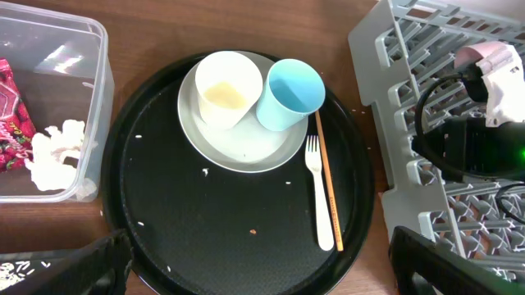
Q1. Suppose the red wrapper gets bumped rightward in the photo. Does that move it toward the centre?
A1. Yes

Q2. To centre the red wrapper, which direction would be productive to pan, right or left?
A2. Left

